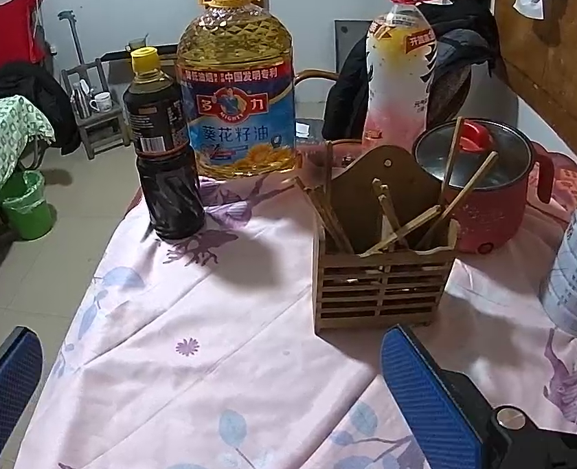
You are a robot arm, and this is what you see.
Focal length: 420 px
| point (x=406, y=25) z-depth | 517 mm |
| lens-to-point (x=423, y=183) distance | 423 mm |
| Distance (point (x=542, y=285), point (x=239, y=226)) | 446 mm |
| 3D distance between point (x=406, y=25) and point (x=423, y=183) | 250 mm |
